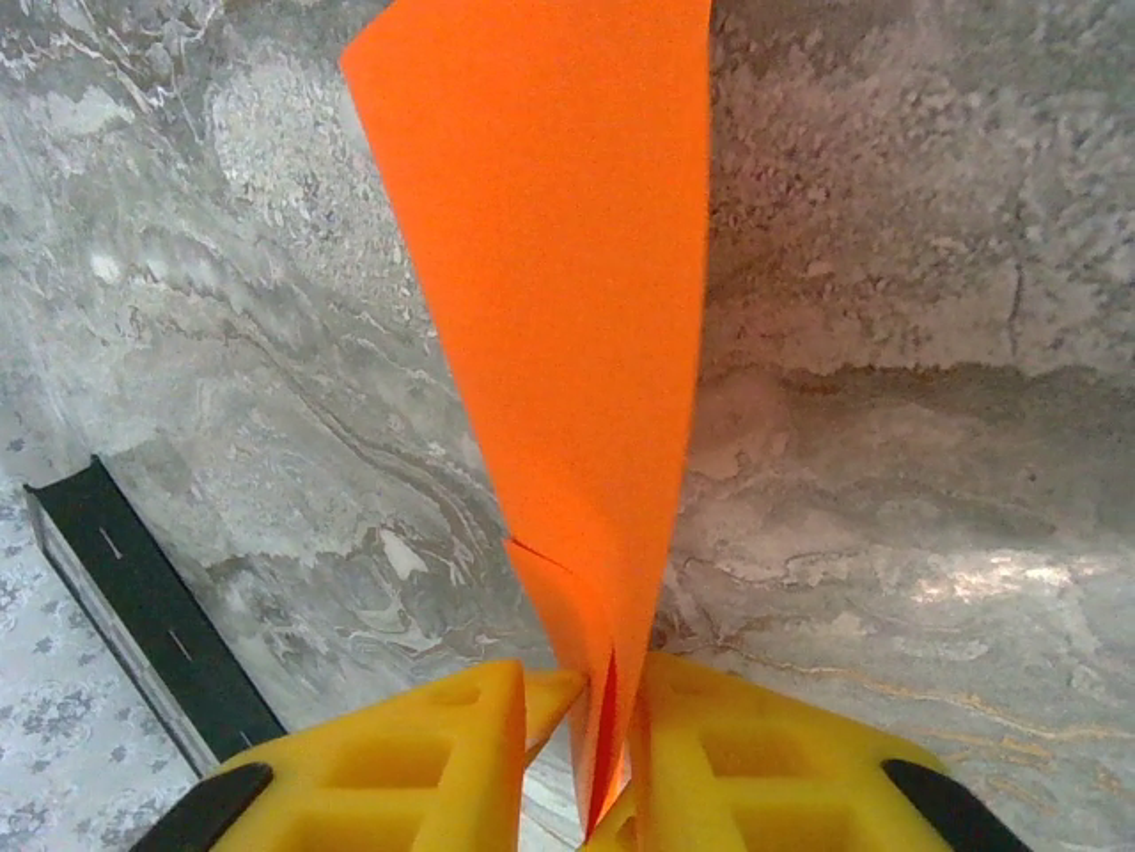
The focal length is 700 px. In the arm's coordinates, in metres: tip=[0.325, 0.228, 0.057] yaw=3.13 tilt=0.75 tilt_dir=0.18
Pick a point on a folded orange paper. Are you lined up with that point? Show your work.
Folded orange paper: at (568, 267)
Going straight down, the gripper lands at: (736, 534)
Error right in the image ≈ -0.032 m
Error up in the image ≈ 0.042 m
Image right, in the arm's axes = (cos(yaw), sin(yaw)) = (cos(3.13), sin(3.13)) = (-1.000, 0.012)
Image up, in the arm's axes = (-sin(yaw), cos(yaw)) = (-0.012, -1.000)
Move = error right × image right + error up × image up = -0.032 × (-1.000, 0.012) + 0.042 × (-0.012, -1.000) = (0.031, -0.042) m
New position = tip + move = (0.325, 0.228) + (0.031, -0.042) = (0.356, 0.186) m
Length of the move = √(0.031² + (-0.042)²) = 0.052 m
Lined up (within 0.02 m)? 0.052 ≥ 0.02, so no
